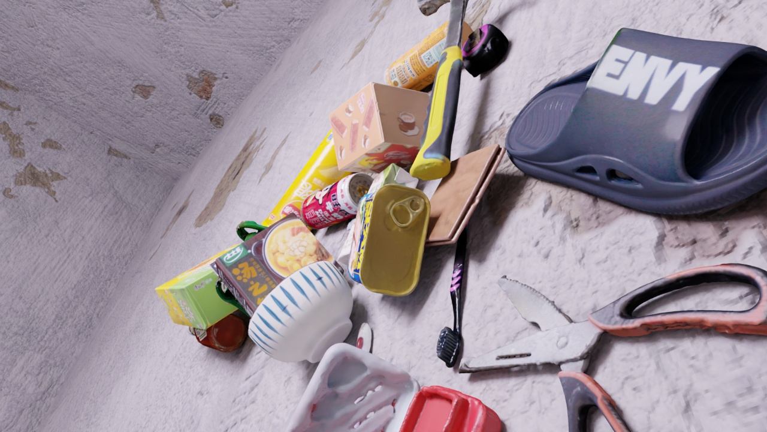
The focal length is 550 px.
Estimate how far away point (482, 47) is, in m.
0.664
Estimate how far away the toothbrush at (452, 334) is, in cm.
48.8
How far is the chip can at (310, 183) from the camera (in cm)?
86.0
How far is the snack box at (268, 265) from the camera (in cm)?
65.9
